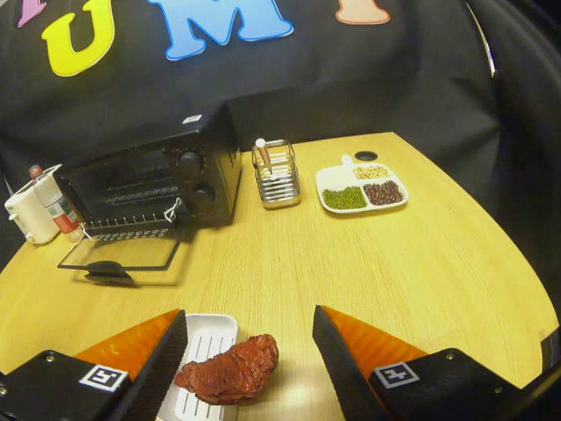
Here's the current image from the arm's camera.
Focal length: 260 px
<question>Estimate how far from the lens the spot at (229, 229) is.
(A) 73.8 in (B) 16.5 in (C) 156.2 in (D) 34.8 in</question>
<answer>B</answer>
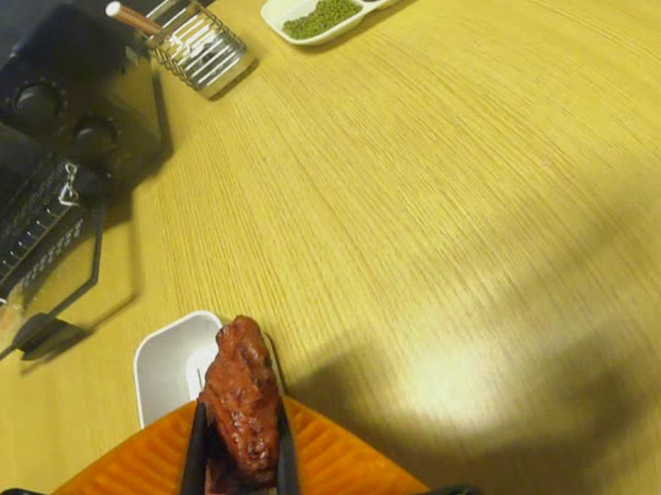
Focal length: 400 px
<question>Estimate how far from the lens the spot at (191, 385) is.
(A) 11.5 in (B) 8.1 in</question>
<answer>B</answer>
